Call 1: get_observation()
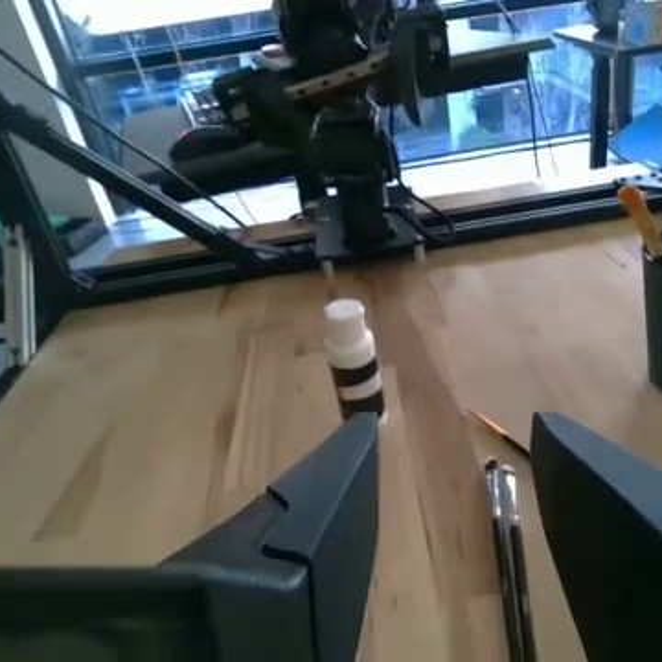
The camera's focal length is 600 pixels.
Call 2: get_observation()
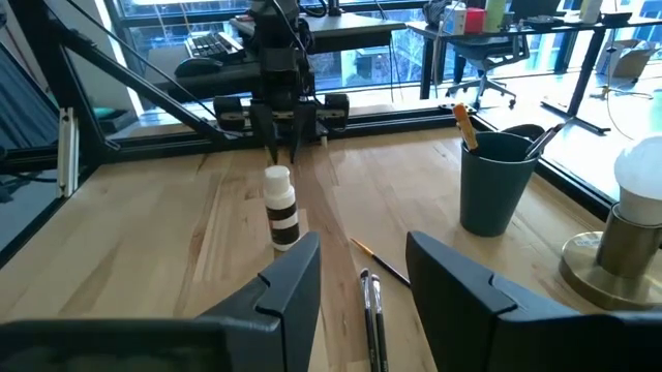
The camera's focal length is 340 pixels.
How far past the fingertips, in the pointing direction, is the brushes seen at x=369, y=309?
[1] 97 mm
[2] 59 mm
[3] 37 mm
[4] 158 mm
[4] 158 mm
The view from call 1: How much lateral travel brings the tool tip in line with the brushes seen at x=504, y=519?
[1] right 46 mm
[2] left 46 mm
[1] right 46 mm
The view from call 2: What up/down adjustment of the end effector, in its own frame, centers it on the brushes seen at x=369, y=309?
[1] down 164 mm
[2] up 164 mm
[1] down 164 mm
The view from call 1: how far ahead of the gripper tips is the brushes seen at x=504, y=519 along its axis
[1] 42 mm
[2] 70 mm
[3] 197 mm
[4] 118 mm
[3] 197 mm
